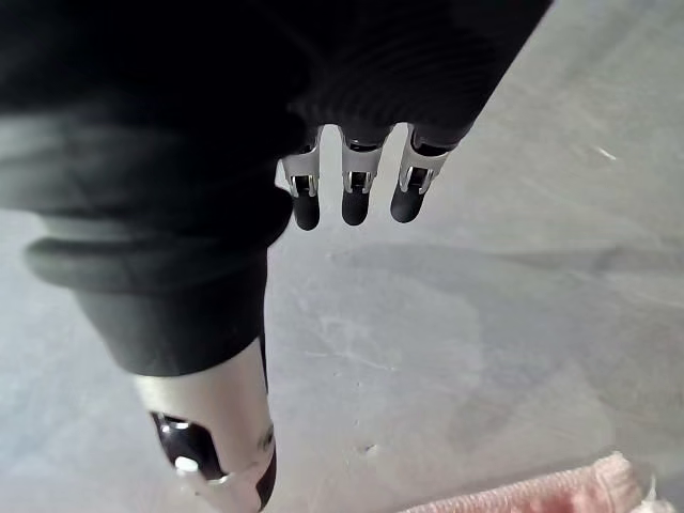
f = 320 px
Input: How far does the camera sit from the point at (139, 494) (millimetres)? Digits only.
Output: 200
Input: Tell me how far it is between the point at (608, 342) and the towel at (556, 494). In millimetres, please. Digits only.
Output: 123
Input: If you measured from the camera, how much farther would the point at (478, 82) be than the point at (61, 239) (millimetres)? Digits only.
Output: 23
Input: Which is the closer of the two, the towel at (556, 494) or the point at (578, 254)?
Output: towel at (556, 494)
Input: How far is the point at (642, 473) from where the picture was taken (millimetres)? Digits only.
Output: 222
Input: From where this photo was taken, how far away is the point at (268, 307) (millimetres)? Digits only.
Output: 246
